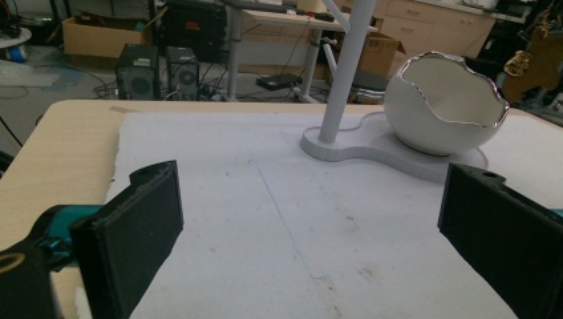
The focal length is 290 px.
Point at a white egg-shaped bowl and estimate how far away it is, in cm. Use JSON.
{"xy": [446, 108], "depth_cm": 39.4}
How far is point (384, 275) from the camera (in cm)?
20.6
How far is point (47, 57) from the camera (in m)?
2.13
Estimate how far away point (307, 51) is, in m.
2.00
